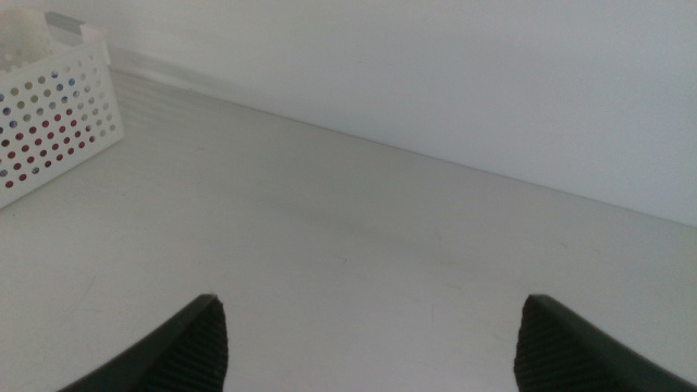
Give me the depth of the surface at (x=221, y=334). About 0.114m.
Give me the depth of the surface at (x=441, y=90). About 0.594m.
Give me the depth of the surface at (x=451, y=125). About 0.616m.
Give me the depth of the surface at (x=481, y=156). About 0.622m.
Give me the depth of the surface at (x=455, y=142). About 0.626m.
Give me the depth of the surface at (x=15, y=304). About 0.470m.
